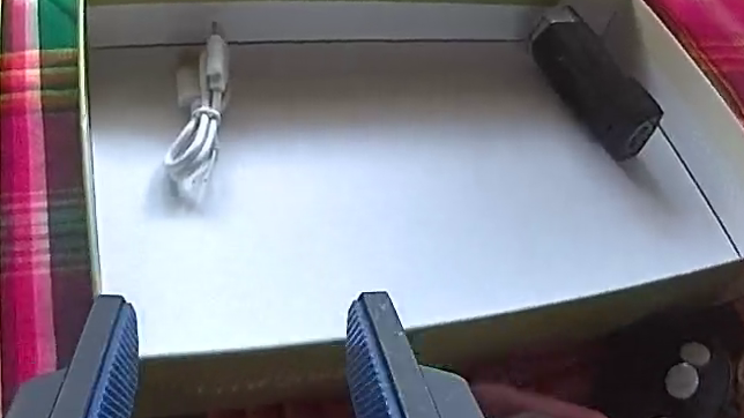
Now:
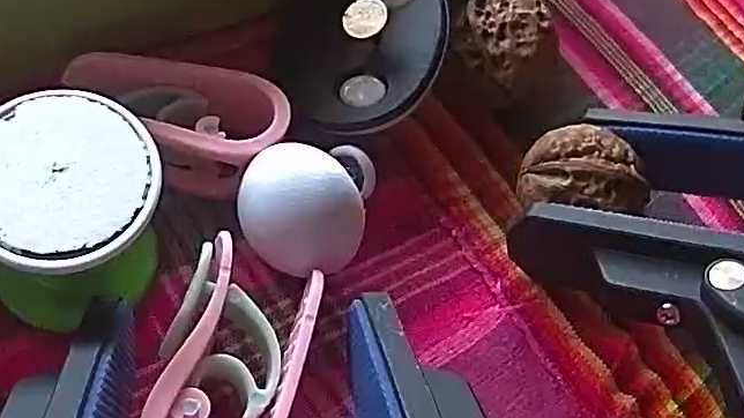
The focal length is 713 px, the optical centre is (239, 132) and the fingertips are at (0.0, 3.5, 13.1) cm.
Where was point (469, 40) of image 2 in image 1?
[735, 396]
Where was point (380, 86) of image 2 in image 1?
out of view
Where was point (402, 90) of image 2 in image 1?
out of view
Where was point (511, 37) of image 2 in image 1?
out of view
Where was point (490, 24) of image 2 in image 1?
out of view
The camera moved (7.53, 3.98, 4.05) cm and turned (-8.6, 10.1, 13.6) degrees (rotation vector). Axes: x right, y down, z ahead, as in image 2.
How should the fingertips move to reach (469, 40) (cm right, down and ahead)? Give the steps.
Match in image 1: (735, 396)
Lens distortion: too large to triangulate
Estimated depth ≈ 15.8 cm
Right of the camera ≈ 5.3 cm
Down from the camera ≈ -2.1 cm
From the fingertips = (right, down, depth) - fingertips = (5.3, -2.1, 15.8) - (0.0, 3.5, 13.1) = (5.3, -5.6, 2.7) cm
Between the fingers? no
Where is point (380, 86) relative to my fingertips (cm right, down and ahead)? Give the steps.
Match in image 1: out of view, so can't triangulate
Estimated depth ≈ 14.9 cm
Right of the camera = (x - centre x) * depth / focal length = (380 - 239) * 14.9 / 713 = 2.9 cm
Down from the camera = (y - centre y) * depth / focal length = (86 - 132) * 14.9 / 713 = -1.0 cm
From the fingertips = (right, down, depth) - fingertips = (2.9, -1.0, 14.9) - (0.0, 3.5, 13.1) = (2.9, -4.5, 1.8) cm
Between the fingers? no
